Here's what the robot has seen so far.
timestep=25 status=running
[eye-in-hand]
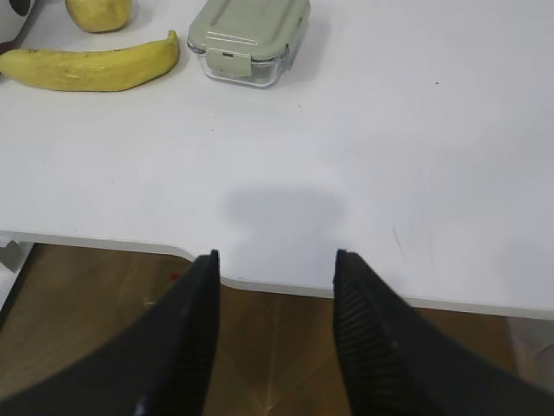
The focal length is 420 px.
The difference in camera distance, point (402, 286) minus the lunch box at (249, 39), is -8.0 centimeters.
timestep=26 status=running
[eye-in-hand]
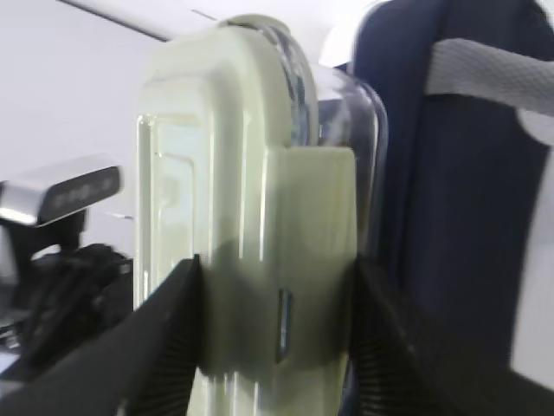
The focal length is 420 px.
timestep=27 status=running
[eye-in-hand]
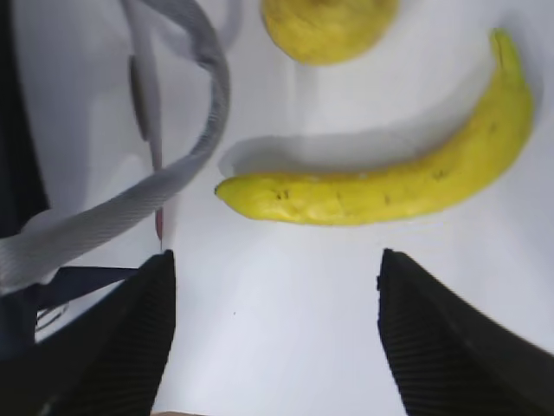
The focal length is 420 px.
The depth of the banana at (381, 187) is 27.0 centimeters.
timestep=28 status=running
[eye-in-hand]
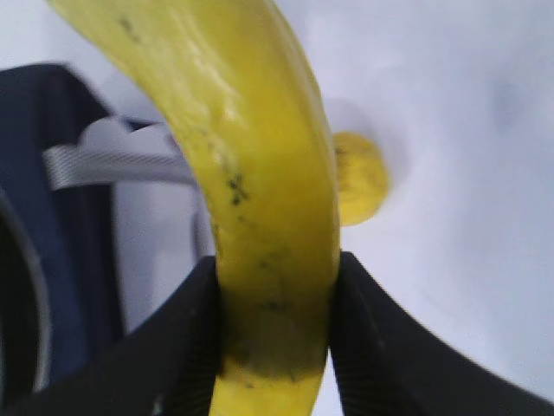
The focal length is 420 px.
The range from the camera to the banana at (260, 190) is 8.3 centimeters.
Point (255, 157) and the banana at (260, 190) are 0.7 centimeters apart.
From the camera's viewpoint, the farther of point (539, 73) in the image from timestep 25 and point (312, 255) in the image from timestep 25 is point (539, 73) in the image from timestep 25.
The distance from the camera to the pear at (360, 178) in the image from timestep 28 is 27.8 centimeters.
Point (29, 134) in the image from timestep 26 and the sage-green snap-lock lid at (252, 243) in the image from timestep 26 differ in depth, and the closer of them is the sage-green snap-lock lid at (252, 243) in the image from timestep 26.
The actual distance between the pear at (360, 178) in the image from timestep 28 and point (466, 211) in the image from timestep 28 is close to 9.3 centimeters.
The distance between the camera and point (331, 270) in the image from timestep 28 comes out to 9.8 centimeters.
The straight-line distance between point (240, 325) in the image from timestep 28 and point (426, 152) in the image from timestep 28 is 26.2 centimeters.
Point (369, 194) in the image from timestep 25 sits 37.7 centimeters from the camera.
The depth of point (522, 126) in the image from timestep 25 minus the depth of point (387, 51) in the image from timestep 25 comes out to -7.0 centimeters.
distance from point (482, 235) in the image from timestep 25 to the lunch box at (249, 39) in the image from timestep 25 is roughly 27.3 centimeters
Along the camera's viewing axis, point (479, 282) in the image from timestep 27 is 28.2 centimeters out.
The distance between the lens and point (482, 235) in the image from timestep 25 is 35.4 centimeters.
